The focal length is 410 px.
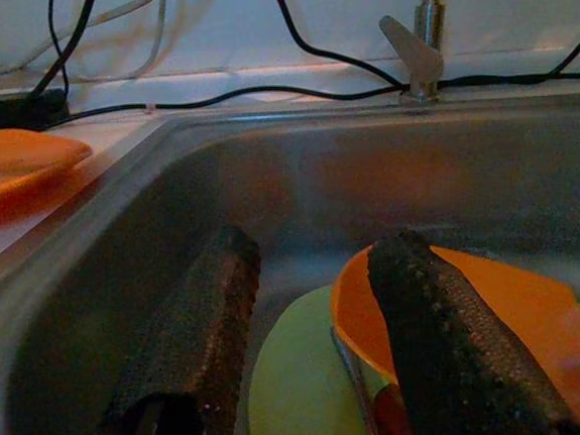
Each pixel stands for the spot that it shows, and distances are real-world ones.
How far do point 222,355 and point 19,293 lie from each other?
0.465ft

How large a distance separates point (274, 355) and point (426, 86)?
11.32 inches

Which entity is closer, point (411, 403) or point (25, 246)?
point (411, 403)

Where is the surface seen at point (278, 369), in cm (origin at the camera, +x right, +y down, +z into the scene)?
(-1.0, 12.5, 32.9)

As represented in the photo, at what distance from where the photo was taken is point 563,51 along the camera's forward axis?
430 millimetres

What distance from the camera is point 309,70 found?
448 millimetres

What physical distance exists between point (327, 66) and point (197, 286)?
0.419 meters

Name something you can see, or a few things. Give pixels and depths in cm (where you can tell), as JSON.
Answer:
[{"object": "green plate", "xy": [296, 393], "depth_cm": 30.9}, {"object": "orange bowl", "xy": [529, 317]}]

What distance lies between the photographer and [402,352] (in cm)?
8.1

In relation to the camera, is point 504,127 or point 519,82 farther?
point 519,82

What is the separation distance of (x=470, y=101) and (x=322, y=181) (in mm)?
166

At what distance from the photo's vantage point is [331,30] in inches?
17.07

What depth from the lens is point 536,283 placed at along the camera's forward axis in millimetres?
340

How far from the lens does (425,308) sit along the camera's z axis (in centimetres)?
7.4

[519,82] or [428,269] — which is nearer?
[428,269]

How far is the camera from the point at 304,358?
33.8 centimetres

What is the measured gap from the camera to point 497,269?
0.355 metres

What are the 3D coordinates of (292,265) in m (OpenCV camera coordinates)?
(0.002, 0.050, 0.417)
